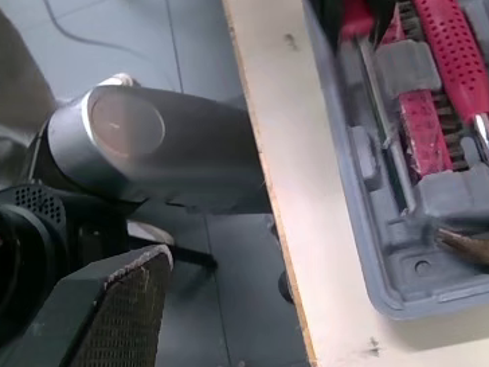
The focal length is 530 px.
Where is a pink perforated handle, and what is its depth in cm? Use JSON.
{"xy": [458, 59], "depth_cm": 26.8}
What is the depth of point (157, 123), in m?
0.41
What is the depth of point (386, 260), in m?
0.25
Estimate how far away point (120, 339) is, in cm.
7.6
